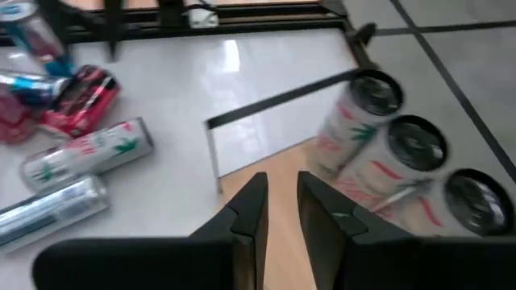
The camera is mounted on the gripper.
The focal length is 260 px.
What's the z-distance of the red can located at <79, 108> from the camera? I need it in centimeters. I'd say 37.4cm.
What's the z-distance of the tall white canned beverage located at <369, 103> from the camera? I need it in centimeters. I'd say 23.7cm.
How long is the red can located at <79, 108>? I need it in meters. 0.118m or so.
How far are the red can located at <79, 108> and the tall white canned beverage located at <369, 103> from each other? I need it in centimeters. ~38.3cm
